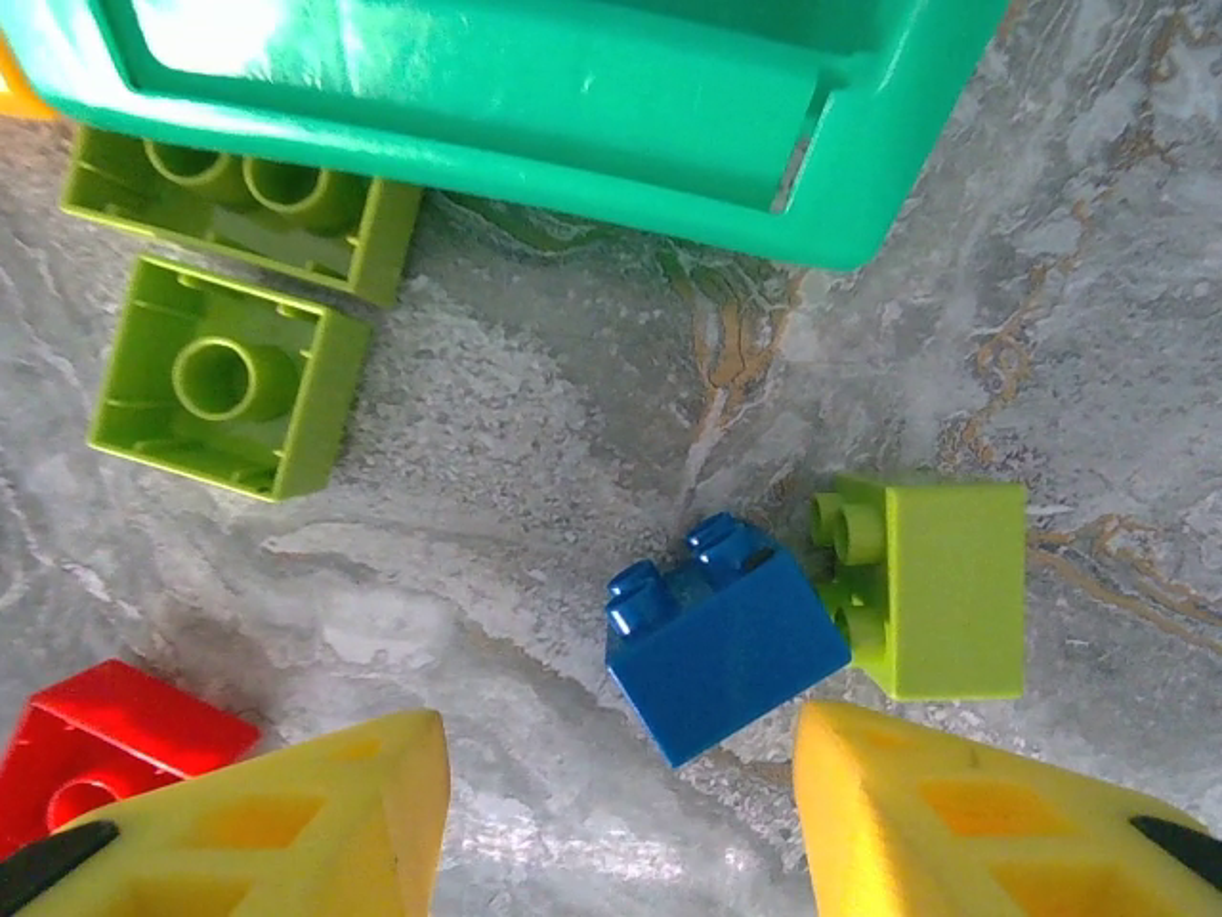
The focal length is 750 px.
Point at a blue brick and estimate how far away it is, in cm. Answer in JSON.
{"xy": [718, 639], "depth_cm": 10.8}
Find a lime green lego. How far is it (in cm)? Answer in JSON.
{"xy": [923, 597], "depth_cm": 10.7}
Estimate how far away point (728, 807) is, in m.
0.141
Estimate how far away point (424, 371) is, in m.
0.138
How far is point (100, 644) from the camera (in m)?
0.141
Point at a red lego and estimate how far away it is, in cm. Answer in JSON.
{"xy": [107, 734], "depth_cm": 11.7}
